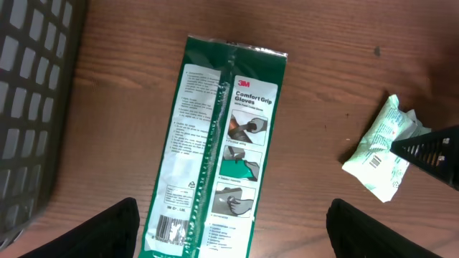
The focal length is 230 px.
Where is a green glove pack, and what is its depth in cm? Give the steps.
Location: (199, 224)
Edge pixels: (164, 145), (266, 165)
Span in the image = √((266 - 164)² + (165 - 145)²) = 104 px
Actual span ≈ 13.1 cm
Distance from the camera = focal length × actual span / span in the image = 230 × 13.1 / 104 = 29.0 cm
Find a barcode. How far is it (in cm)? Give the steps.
Location: (171, 229)
Edge pixels: (157, 227), (185, 233)
Span in the image = √((185 - 157)² + (233 - 227)²) = 29 px
Actual span ≈ 3.4 cm
Distance from the camera = focal length × actual span / span in the image = 230 × 3.4 / 29 = 27.0 cm
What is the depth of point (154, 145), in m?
0.299
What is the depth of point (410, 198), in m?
0.329
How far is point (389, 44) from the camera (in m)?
0.343
